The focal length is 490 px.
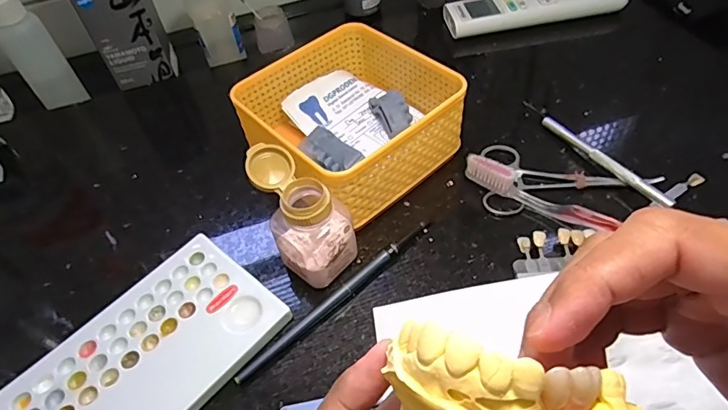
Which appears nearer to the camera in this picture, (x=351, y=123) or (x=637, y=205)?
(x=637, y=205)

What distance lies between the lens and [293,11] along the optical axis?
2.113ft

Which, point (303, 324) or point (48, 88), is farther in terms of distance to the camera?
point (48, 88)

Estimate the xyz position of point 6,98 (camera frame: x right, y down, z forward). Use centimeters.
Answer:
(-36.8, -10.9, 50.1)

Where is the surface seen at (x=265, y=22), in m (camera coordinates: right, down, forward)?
(-0.105, -0.194, 0.517)

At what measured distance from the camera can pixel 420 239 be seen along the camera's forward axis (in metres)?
0.34

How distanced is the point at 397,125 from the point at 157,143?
0.31m

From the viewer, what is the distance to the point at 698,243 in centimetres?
12.1

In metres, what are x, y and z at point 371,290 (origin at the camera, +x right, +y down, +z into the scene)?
(0.005, 0.055, 0.317)

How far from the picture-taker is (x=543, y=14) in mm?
472

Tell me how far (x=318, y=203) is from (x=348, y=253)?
2.04 inches

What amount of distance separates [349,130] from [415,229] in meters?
0.11

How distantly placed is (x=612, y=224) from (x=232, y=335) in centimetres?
25.0

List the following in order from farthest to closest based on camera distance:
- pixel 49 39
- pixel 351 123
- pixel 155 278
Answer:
pixel 49 39
pixel 351 123
pixel 155 278

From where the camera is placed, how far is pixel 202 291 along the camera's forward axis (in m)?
0.32

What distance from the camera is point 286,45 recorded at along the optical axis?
20.97 inches

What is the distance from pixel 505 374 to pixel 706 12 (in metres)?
0.56

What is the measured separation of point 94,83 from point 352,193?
0.34 metres

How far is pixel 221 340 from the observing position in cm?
29.3

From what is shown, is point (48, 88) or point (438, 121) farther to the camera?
point (48, 88)

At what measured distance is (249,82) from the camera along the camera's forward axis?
369mm

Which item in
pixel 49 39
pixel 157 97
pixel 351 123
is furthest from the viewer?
pixel 157 97

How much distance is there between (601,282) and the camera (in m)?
0.12
